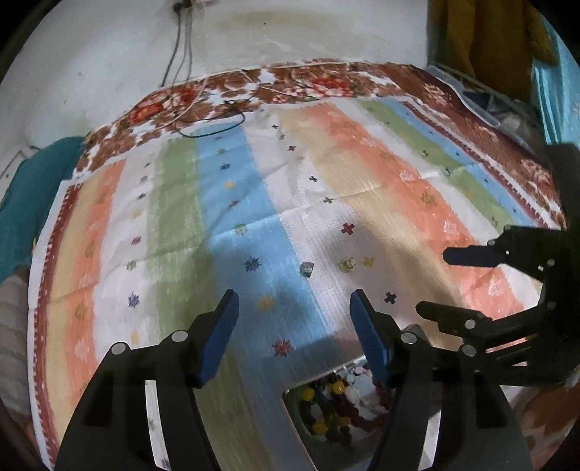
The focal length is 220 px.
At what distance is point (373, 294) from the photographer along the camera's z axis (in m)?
0.251

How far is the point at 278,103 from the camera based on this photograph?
57.8 centimetres

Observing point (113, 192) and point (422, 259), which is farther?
point (113, 192)

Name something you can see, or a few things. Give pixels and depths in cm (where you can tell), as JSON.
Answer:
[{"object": "metal box", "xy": [342, 412], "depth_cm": 16.9}, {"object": "striped cloth", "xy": [363, 152], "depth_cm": 42.4}, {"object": "teal cloth", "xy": [33, 188]}]

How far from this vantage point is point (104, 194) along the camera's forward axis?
1.248ft

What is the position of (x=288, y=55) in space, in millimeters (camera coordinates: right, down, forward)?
(-21, -727, 664)

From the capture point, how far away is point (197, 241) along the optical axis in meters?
0.303

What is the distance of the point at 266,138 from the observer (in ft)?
1.499

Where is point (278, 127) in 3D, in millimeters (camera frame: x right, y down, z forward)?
(-37, -265, 483)

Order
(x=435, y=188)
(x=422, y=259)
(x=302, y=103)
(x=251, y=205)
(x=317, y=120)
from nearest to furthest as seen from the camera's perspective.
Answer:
(x=422, y=259) < (x=251, y=205) < (x=435, y=188) < (x=317, y=120) < (x=302, y=103)

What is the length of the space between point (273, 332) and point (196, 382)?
0.585 feet

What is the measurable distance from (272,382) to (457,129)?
2.973ft

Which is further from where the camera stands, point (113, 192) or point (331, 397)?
point (113, 192)

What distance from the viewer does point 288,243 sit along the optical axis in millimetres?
297

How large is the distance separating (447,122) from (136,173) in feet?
3.289

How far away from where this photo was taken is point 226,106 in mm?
576

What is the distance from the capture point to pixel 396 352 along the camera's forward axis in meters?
0.069

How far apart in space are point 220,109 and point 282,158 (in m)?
0.350
